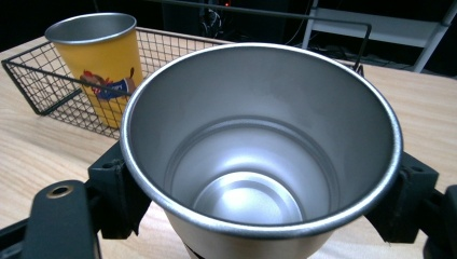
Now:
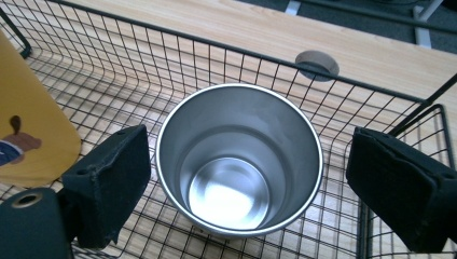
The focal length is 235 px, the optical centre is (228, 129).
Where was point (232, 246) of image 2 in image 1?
hidden
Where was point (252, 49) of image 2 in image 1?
hidden
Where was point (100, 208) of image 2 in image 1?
on the gripper
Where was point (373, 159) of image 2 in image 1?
on the gripper
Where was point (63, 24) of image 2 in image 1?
hidden
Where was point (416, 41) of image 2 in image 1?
hidden
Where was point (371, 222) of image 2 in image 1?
hidden
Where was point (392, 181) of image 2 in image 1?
on the gripper
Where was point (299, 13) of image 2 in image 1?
hidden
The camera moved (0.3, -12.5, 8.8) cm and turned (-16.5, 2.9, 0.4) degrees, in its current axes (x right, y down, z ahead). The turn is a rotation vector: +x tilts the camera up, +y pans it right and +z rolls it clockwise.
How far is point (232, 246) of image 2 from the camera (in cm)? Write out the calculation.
In image 1: hidden, so can't triangulate
Depth ~ 16.6 cm
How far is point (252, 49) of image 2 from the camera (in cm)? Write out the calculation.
In image 1: hidden, so can't triangulate
Depth ~ 27.5 cm
